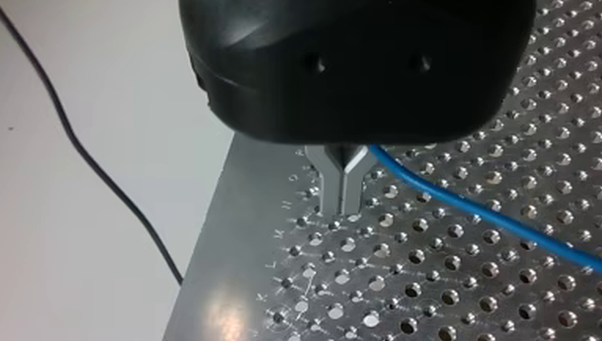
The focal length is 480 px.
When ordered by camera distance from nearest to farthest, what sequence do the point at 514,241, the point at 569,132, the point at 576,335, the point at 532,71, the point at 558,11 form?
the point at 576,335
the point at 514,241
the point at 569,132
the point at 532,71
the point at 558,11

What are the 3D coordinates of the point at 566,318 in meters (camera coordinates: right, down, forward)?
(0.141, 0.079, 0.252)

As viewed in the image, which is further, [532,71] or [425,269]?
[532,71]

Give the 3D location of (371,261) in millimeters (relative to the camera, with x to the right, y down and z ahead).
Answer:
(41, 53, 277)

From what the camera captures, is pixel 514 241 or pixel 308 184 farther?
pixel 308 184

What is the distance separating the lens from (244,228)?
0.973 feet

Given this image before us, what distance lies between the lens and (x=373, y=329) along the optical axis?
25.8cm

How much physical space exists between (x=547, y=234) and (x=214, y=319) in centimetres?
19.6

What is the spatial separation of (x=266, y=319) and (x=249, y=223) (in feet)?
0.199

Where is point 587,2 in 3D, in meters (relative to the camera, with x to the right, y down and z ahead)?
(0.214, -0.126, 0.359)

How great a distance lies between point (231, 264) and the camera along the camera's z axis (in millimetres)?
286

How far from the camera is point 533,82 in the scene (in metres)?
0.327

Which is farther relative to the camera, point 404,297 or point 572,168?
point 572,168

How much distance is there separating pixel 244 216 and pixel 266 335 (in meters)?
0.075

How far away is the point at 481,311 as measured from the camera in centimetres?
25.6

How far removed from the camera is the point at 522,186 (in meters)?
0.290

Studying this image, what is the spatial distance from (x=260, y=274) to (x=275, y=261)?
12 millimetres

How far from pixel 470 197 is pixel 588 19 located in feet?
0.578

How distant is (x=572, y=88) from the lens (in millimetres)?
321

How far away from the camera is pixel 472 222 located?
28.2 cm

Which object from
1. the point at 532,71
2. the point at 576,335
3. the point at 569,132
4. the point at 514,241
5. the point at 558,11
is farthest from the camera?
the point at 558,11

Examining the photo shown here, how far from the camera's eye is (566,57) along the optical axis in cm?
33.5

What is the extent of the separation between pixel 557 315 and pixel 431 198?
9.1 cm
